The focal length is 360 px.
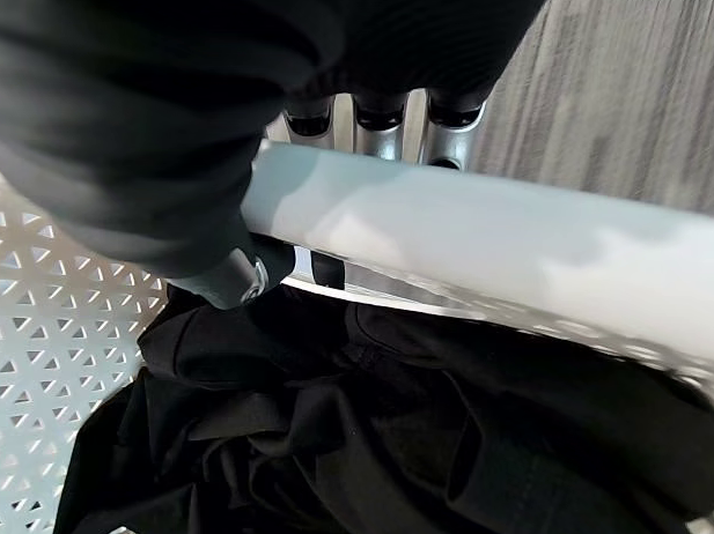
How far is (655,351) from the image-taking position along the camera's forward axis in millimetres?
90

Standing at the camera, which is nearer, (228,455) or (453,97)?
(453,97)

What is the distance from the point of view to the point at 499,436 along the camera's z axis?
118mm

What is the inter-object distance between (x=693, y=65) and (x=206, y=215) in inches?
32.40

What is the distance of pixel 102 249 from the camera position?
0.205 ft

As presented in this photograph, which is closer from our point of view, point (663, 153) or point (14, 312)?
point (14, 312)

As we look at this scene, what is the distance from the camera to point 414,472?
0.138 m

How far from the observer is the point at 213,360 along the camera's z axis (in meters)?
0.151

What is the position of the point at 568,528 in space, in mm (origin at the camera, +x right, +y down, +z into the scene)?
(66, 82, 112)

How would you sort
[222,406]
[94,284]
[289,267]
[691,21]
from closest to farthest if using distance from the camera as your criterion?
[289,267], [222,406], [94,284], [691,21]

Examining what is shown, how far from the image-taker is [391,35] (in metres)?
0.069

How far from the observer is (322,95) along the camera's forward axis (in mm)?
85

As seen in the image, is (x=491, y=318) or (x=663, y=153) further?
(x=663, y=153)

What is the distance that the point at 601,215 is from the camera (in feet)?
0.259

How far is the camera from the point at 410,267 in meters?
0.095

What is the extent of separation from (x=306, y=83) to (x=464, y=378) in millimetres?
105

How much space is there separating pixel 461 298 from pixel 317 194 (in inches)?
2.07

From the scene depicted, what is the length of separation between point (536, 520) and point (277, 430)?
102 millimetres

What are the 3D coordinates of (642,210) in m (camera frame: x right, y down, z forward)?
(0.058, -0.011, 0.077)

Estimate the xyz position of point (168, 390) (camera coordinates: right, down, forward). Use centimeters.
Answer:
(-8.3, 5.4, 15.5)

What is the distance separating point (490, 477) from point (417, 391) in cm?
3.6

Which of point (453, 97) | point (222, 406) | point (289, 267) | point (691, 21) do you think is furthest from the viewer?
point (691, 21)

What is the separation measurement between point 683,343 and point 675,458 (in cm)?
5.8
